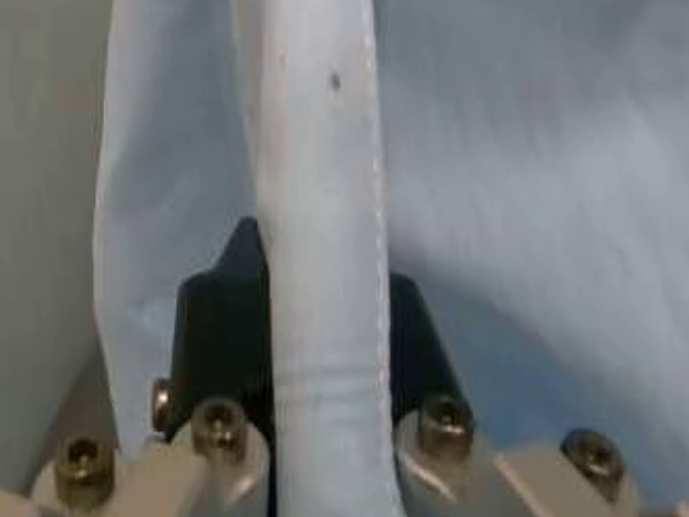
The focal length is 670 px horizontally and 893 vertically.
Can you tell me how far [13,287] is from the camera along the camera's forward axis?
0.495m

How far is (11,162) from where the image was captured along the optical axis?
1.572ft

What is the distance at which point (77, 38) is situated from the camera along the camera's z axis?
0.547m

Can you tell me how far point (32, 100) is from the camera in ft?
1.631

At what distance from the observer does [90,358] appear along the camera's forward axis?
0.617m

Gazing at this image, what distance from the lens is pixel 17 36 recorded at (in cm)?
47.5

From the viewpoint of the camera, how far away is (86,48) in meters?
0.560

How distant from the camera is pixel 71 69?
54.1cm

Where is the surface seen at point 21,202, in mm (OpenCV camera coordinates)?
(-255, -34, 497)

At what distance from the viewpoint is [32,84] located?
495 mm

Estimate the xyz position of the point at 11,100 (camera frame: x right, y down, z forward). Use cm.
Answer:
(-25.1, -9.0, 47.3)
